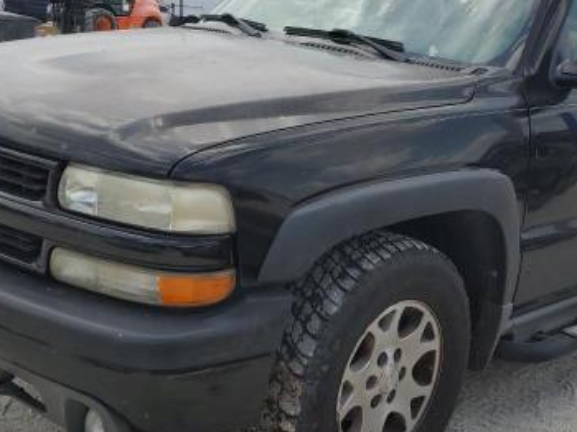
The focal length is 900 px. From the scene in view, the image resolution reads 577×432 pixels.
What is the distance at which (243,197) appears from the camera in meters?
2.15

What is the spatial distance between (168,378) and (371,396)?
72 cm

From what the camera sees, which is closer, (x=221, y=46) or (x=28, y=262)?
(x=28, y=262)

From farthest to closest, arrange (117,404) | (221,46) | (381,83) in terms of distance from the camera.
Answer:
(221,46)
(381,83)
(117,404)

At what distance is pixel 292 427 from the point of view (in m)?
2.37

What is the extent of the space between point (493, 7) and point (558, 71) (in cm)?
34

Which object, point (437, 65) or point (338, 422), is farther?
point (437, 65)

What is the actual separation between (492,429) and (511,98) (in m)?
1.22

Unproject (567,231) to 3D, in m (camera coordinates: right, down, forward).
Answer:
(1.00, 0.06, 3.16)

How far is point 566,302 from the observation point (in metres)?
3.33

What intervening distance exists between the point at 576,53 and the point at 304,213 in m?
1.46

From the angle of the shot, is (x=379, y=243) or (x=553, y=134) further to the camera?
(x=553, y=134)

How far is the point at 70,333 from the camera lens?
7.02ft

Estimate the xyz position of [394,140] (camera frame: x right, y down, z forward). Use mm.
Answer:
(295, -209, 2486)

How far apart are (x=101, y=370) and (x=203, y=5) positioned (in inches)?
1376

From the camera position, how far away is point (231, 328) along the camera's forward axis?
2131 millimetres

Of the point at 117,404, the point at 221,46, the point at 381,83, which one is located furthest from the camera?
the point at 221,46

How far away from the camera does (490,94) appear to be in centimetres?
282

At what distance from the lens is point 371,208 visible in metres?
2.36

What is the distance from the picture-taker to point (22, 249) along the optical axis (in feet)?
7.77

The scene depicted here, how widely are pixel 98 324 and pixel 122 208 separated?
0.90 ft

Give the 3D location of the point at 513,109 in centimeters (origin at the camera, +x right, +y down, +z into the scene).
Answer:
(72, -34, 285)

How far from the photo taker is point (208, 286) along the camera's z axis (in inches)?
84.5
